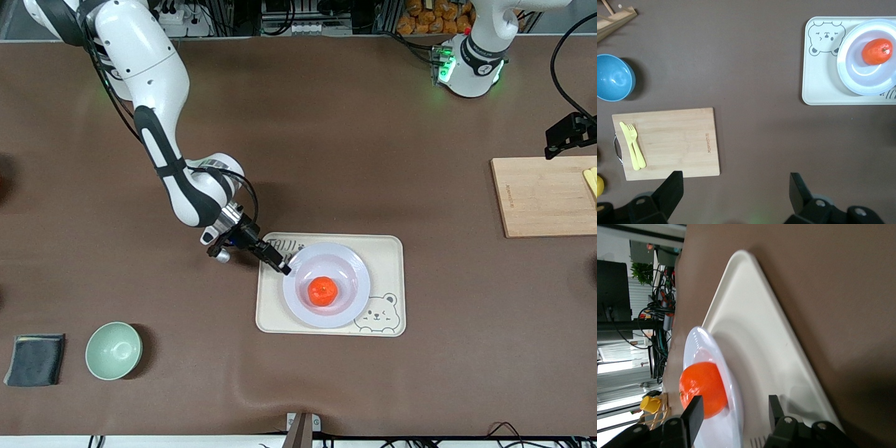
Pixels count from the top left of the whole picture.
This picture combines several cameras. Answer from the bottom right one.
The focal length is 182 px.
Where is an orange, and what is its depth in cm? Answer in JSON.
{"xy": [702, 387], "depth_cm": 21.7}
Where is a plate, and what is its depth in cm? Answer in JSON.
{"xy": [704, 341], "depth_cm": 23.9}
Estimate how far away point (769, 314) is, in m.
0.166
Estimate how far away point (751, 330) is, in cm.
19.4
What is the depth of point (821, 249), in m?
0.122
